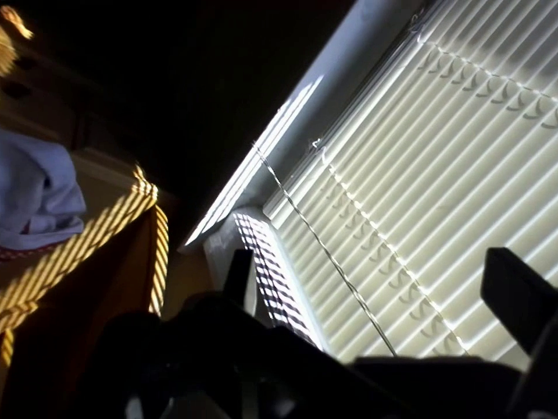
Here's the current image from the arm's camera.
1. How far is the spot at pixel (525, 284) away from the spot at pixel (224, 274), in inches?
21.4
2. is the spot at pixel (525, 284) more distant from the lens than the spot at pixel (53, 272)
No.
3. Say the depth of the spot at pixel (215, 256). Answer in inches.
26.9
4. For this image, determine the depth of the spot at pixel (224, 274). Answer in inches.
25.4
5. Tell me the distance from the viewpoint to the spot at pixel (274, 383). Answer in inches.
3.3
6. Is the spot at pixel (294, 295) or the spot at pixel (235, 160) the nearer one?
spot at pixel (294, 295)
